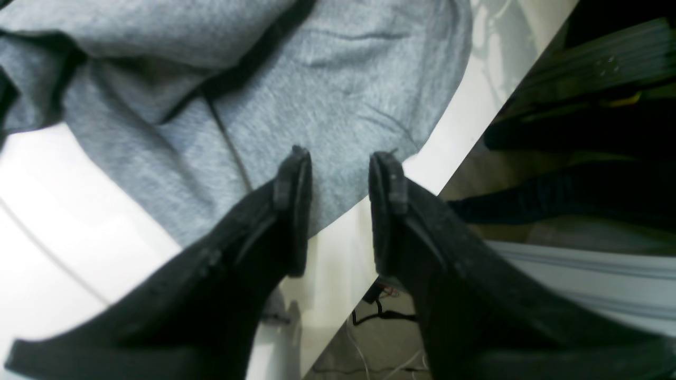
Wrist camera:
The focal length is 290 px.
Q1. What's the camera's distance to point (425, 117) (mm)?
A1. 240 mm, roughly.

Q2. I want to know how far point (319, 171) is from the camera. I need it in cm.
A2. Approximately 19.3 cm.

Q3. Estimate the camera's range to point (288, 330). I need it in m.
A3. About 0.180 m from the camera.

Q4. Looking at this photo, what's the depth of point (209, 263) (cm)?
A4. I'd estimate 6.3 cm.

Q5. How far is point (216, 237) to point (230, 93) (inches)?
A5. Roughly 5.0 in.

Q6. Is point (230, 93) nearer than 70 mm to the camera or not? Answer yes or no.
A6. no

